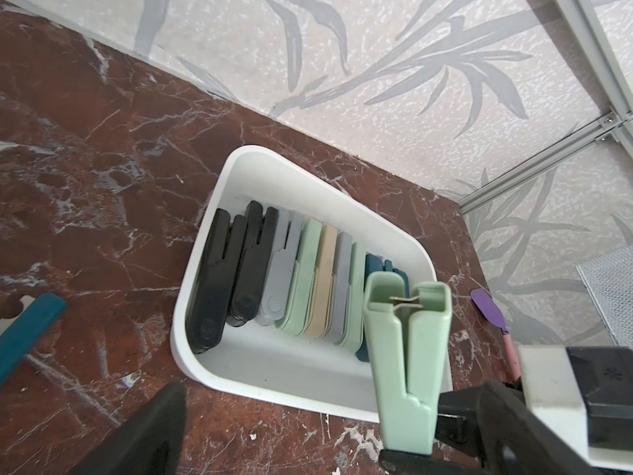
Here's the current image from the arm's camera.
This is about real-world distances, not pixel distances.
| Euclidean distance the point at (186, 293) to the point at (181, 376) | 90 millimeters |
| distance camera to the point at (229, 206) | 391 millimeters |
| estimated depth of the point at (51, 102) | 326 millimeters |
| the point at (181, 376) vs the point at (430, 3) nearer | the point at (181, 376) |
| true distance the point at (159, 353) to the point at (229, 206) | 167 millimeters |
